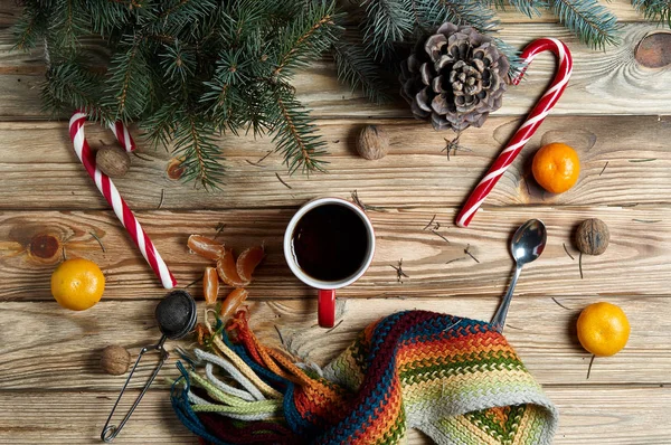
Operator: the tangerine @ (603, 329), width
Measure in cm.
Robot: 4.9 centimetres
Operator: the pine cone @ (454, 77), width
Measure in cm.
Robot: 8.8 centimetres
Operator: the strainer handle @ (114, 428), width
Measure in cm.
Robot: 2.0 centimetres
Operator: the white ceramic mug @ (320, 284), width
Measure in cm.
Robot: 7.6 centimetres
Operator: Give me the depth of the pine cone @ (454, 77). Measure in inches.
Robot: 32.7 inches
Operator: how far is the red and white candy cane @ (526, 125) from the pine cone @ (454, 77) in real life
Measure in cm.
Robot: 10.4 centimetres
